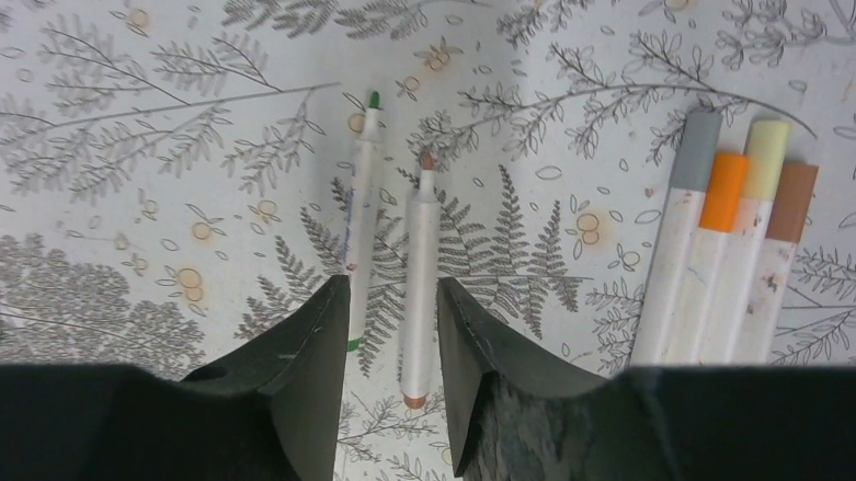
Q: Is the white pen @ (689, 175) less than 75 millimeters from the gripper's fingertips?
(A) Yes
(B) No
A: B
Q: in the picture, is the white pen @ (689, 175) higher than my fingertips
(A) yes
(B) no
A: A
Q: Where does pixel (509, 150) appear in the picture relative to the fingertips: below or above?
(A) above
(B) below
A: A
